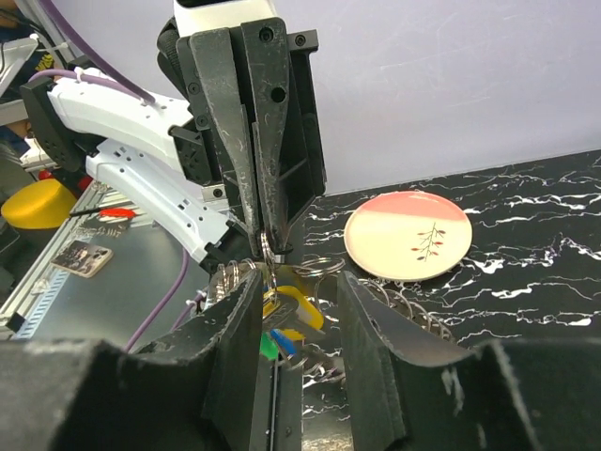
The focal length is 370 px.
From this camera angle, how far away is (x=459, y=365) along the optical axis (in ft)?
0.132

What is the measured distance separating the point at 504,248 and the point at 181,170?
1.601ft

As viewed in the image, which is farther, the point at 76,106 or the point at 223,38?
the point at 76,106

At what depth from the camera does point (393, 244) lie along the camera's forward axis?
0.618 metres

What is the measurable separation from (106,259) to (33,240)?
6.209 ft

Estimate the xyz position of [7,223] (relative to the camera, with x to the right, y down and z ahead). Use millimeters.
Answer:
(-1823, -39, 2230)

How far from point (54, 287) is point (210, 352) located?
84.7cm

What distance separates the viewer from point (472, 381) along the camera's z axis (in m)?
0.037

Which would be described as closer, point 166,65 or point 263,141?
point 263,141

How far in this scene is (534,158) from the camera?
2.331 ft

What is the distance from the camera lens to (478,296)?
1.706 feet

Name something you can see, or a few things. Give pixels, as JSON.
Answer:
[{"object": "keys", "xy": [299, 304]}, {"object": "silver keyring", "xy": [413, 315]}]

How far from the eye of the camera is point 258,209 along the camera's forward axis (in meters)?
0.164

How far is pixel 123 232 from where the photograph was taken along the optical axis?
0.836 m

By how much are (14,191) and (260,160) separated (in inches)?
124.67

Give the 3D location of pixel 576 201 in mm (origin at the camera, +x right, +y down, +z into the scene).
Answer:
(452, -46, 604)

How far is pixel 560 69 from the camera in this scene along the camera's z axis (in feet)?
2.111
